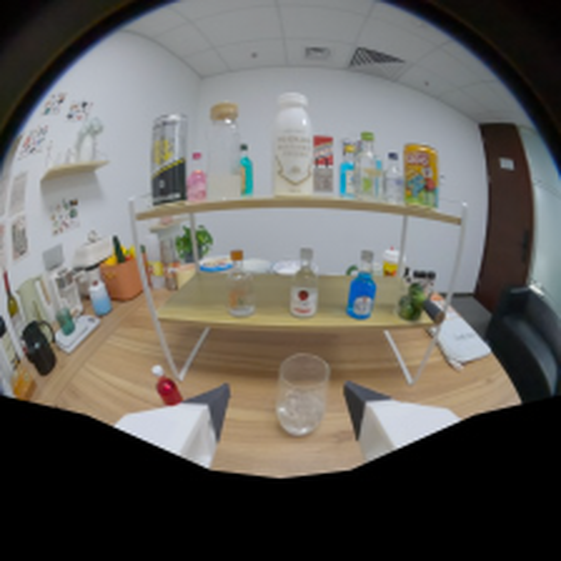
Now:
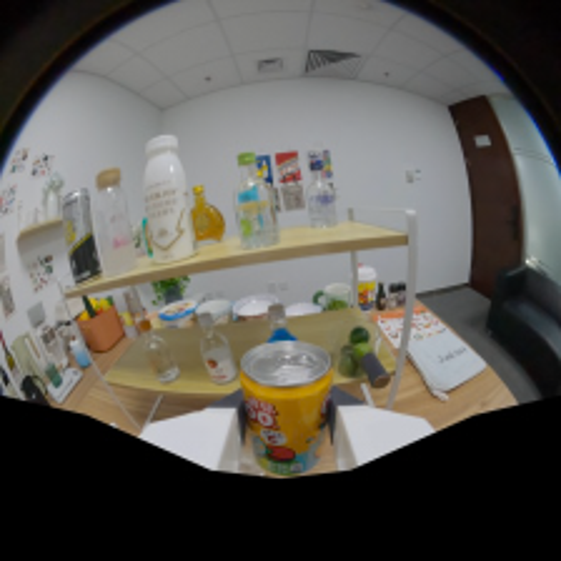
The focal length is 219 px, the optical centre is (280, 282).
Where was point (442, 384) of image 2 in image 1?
[457, 356]
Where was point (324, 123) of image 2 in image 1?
[361, 116]
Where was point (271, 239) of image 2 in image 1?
[380, 197]
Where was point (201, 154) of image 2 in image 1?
[238, 124]
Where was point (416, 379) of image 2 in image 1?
[436, 350]
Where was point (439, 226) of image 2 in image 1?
[454, 233]
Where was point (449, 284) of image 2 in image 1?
[455, 290]
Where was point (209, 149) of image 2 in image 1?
[246, 121]
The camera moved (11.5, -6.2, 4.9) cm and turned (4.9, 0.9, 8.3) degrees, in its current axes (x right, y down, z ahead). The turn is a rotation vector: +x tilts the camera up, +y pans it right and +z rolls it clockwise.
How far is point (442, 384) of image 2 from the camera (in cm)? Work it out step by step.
Same point in image 1: (457, 356)
Lens distortion: too large to triangulate
Depth by eye ≈ 31.3 cm
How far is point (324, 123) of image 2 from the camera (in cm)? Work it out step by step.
Same point in image 1: (361, 116)
Lens distortion: too large to triangulate
Depth by eye ≈ 164.7 cm
